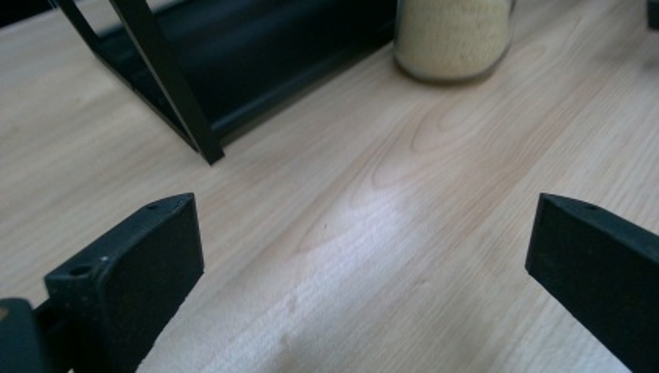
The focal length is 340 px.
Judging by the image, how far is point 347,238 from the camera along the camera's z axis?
0.145 meters

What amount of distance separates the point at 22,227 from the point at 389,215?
187mm

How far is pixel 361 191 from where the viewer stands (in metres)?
0.160

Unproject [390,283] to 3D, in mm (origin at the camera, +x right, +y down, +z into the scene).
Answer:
(23, 37, 130)

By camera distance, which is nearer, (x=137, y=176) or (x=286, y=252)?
(x=286, y=252)

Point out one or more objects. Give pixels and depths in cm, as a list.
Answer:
- jar (451,39): 18.4 cm

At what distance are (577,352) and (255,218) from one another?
0.428ft

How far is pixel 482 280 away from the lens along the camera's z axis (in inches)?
4.94

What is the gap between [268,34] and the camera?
0.855 ft

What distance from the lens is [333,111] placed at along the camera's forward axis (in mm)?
204

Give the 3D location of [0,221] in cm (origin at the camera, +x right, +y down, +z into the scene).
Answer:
(-17.5, 1.8, 17.8)

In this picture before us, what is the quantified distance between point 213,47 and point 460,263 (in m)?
0.233

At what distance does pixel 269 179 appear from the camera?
174 millimetres

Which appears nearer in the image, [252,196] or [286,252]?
[286,252]

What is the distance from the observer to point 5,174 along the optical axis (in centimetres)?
20.4

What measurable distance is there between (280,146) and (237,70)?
79mm

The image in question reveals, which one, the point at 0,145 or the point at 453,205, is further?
the point at 0,145

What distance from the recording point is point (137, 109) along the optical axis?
0.233 m
